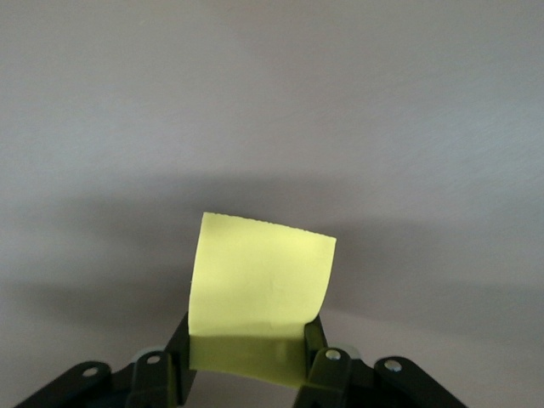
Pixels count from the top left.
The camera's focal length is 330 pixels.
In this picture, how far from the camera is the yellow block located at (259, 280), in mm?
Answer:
In camera coordinates, the yellow block located at (259, 280) has a depth of 135 millimeters.
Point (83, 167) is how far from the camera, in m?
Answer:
Point (83, 167) lies at roughly 0.310 meters from the camera.
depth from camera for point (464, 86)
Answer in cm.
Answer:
Point (464, 86) has a depth from the camera of 23.3 centimeters.
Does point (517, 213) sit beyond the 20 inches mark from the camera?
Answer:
No.
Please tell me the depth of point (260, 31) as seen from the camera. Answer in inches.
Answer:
Measured from the camera, point (260, 31) is 10.3 inches away.
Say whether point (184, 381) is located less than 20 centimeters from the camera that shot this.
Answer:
Yes.
